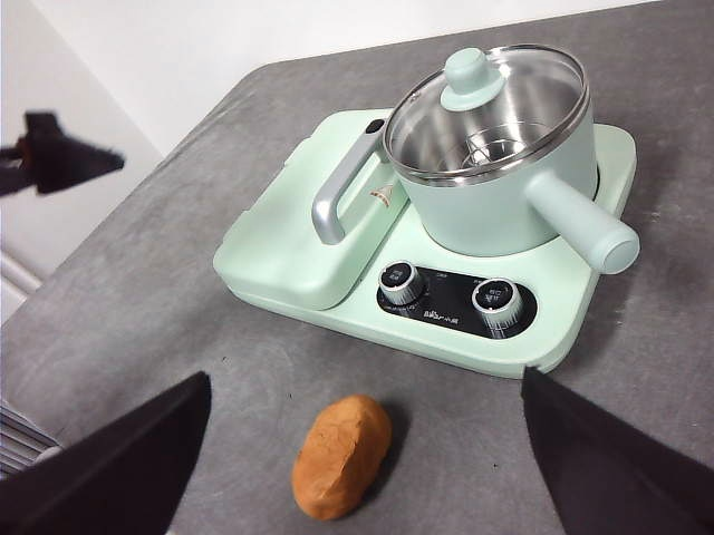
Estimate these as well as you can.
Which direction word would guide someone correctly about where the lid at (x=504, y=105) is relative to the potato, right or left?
right
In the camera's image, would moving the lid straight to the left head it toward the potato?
yes
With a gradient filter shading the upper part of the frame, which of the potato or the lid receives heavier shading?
the lid
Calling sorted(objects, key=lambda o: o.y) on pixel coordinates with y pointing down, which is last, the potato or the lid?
the potato
